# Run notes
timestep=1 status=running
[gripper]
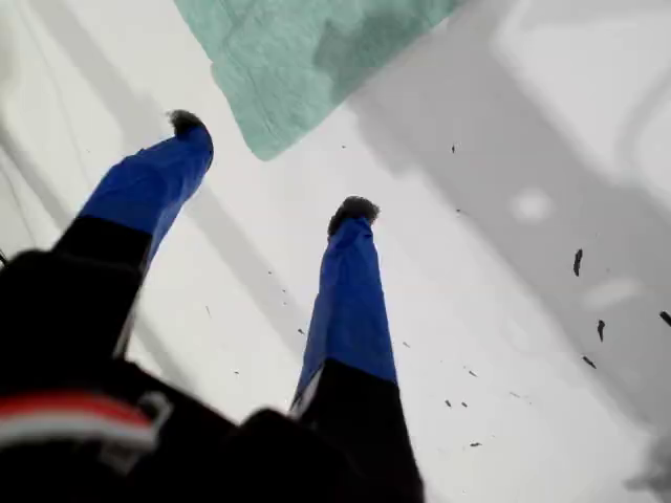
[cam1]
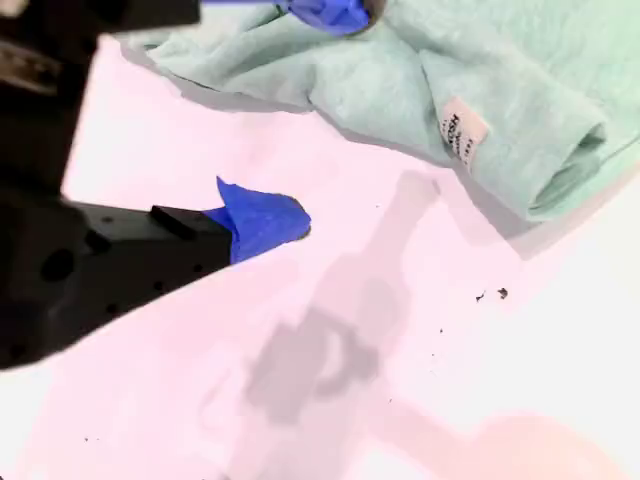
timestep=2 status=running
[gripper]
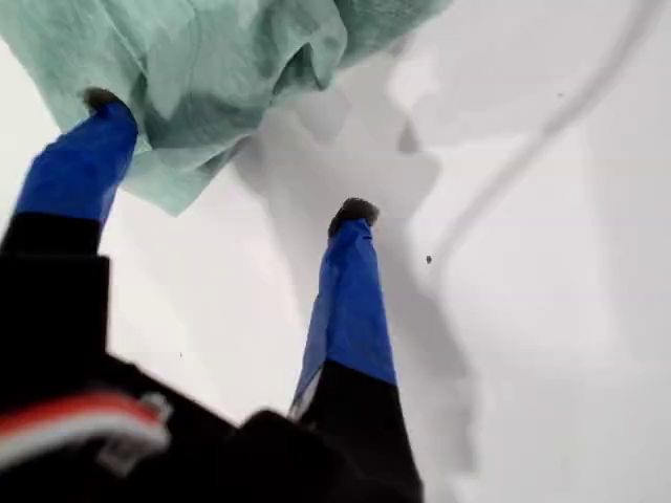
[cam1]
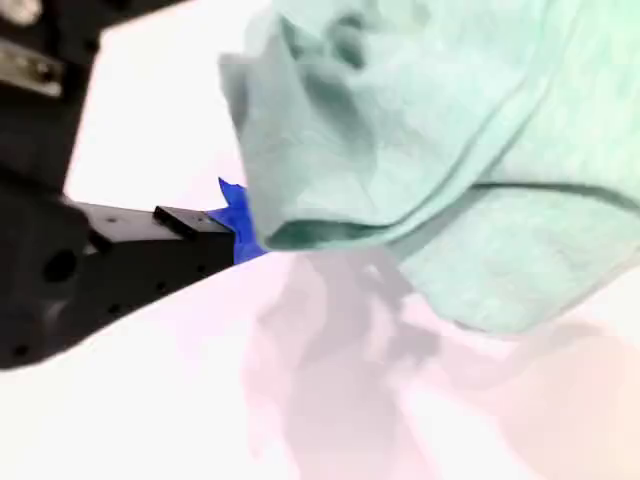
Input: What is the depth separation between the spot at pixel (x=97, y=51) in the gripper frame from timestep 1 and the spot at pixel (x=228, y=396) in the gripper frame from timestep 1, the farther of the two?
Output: 3.1 inches
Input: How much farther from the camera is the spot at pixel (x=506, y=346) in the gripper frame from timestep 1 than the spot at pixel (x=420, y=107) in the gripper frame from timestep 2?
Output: 2.0 inches
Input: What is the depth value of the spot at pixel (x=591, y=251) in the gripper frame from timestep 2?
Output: 7.3 inches
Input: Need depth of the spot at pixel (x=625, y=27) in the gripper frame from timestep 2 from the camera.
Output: 6.0 inches
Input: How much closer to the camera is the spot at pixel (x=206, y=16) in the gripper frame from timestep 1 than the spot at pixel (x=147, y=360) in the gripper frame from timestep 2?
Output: 1.8 inches
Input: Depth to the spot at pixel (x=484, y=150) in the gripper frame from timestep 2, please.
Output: 6.9 inches
